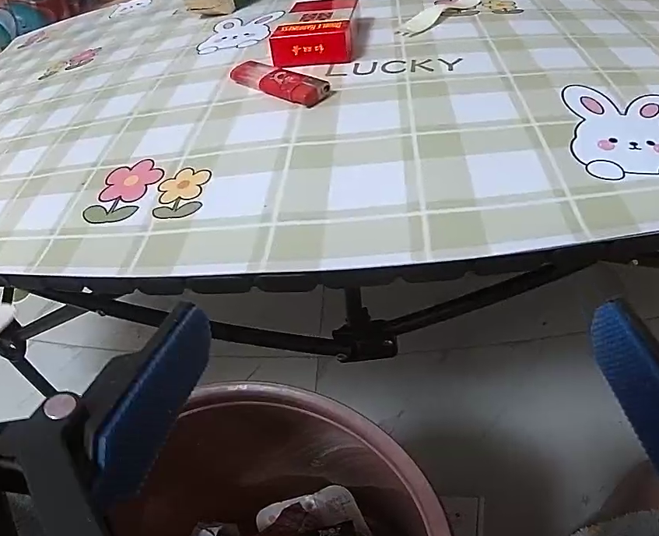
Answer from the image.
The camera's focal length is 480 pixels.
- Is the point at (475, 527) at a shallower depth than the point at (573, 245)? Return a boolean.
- False
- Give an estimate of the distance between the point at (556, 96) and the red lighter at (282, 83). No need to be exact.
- About 7 inches.
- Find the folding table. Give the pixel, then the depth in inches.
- (479, 157), 9 inches
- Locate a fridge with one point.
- No fridge visible.
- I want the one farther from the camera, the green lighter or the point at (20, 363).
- No green lighter in view.
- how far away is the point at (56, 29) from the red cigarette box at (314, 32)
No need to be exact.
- About 23 inches.
